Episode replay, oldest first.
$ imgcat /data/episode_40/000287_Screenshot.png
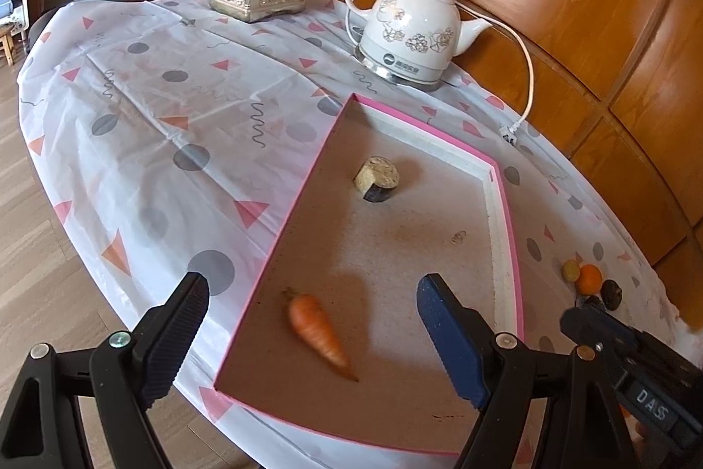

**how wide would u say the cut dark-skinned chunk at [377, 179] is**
about 3.2 centimetres

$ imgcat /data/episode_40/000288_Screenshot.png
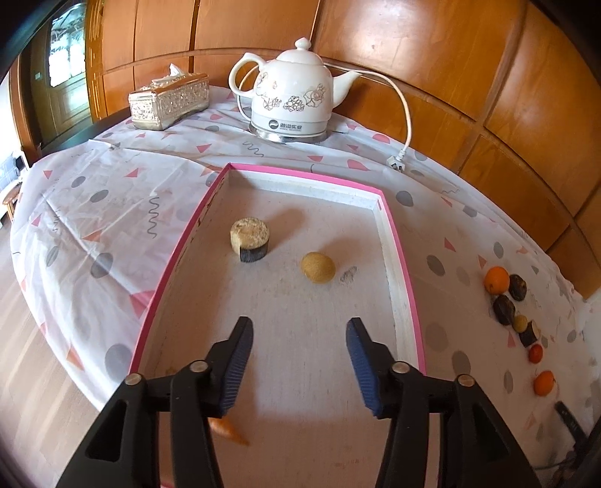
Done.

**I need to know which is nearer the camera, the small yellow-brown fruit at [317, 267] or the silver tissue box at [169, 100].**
the small yellow-brown fruit

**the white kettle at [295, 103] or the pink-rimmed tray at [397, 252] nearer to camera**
the pink-rimmed tray

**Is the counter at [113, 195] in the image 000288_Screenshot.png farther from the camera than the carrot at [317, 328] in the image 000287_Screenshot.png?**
yep

